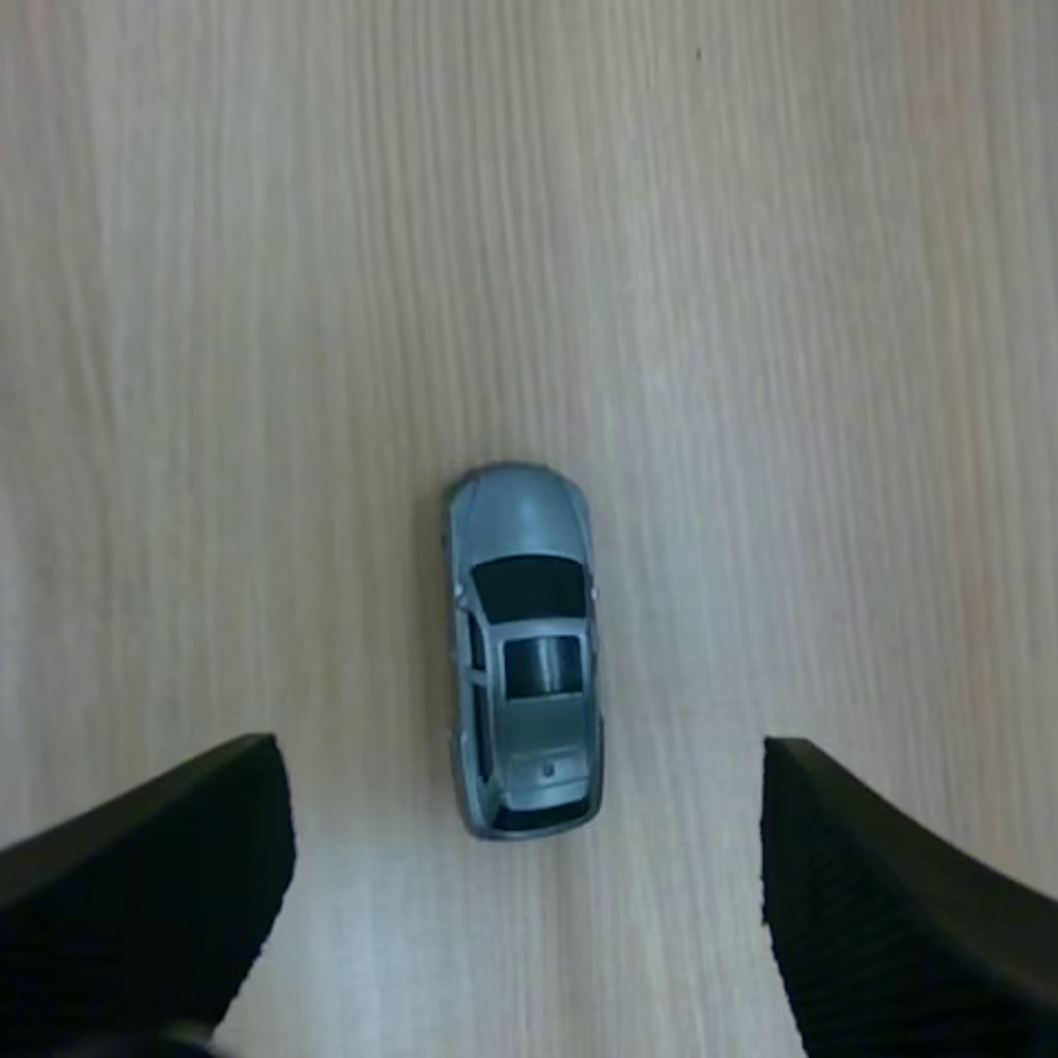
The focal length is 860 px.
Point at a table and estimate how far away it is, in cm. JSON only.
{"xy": [902, 329], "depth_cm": 19.9}
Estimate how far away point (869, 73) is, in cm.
19.9
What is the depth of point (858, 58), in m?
0.198
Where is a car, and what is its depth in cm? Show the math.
Location: (523, 653)
Endpoints: (519, 463), (530, 835)
Span in the image = √((530 - 519)² + (835 - 463)²) = 372 px
True span ≈ 6.7 cm
Distance from the camera = focal length · true span / span in the image = 860 · 6.7 / 372 = 15.5 cm
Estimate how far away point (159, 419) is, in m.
0.151
